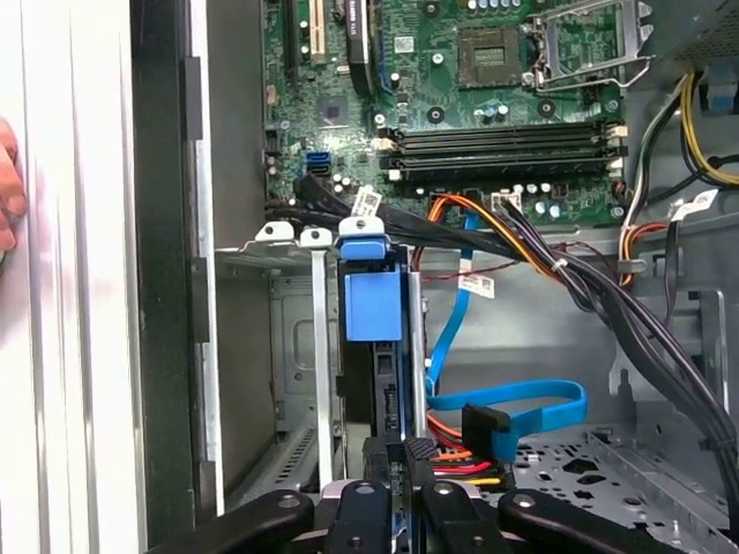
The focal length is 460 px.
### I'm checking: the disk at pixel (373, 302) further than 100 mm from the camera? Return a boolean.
true

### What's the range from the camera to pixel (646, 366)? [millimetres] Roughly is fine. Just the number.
207

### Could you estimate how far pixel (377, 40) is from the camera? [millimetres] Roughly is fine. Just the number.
284

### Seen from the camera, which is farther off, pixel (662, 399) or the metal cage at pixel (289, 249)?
pixel (662, 399)

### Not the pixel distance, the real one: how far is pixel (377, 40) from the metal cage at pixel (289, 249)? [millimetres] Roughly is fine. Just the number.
168

